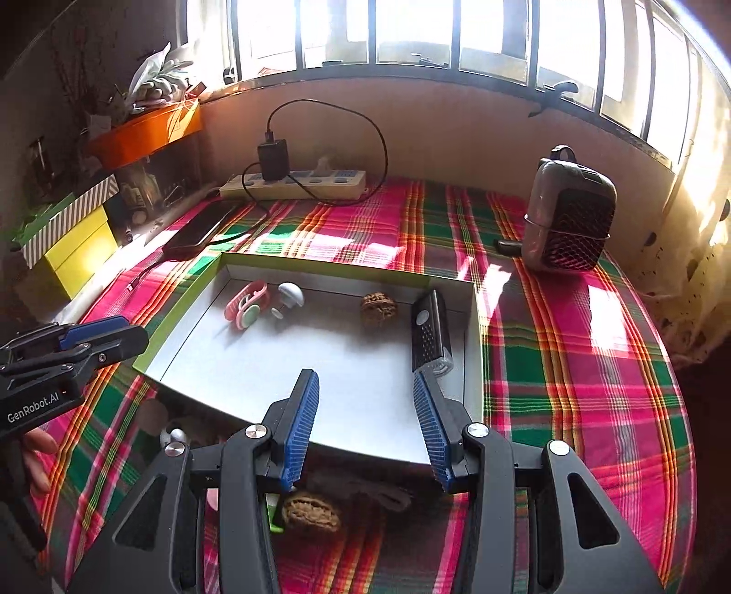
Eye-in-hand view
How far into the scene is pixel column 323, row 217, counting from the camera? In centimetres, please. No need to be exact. Roughly 37 centimetres from the viewpoint.
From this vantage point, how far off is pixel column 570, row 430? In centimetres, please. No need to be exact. It's about 16 centimetres away.
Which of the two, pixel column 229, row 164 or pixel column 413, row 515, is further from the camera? It would be pixel column 229, row 164.
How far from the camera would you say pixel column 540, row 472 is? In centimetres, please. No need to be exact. Roughly 6 centimetres from the viewpoint.
